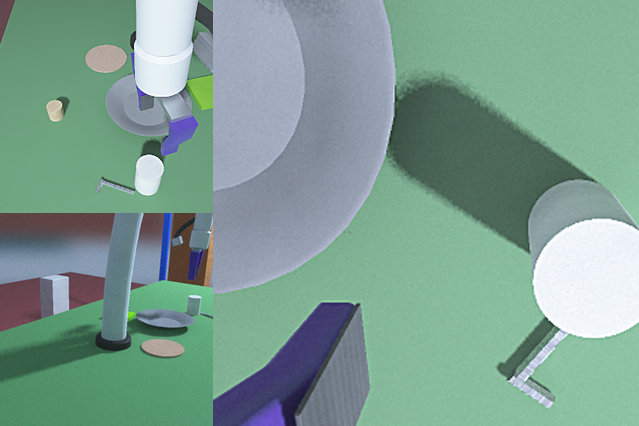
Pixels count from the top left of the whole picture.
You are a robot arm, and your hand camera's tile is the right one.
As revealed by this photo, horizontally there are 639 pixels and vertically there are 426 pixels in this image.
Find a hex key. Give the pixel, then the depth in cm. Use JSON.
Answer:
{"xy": [533, 364], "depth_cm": 23.8}

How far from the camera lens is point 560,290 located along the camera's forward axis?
0.171 meters

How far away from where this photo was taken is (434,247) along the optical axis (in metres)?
0.236

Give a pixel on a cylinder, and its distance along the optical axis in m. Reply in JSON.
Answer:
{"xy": [591, 262], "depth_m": 0.167}

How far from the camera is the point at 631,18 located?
20.1 centimetres

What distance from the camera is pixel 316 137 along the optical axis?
0.223 metres

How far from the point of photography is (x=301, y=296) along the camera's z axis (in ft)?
0.825

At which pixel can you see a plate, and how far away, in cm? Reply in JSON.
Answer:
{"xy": [219, 97], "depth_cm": 22.9}
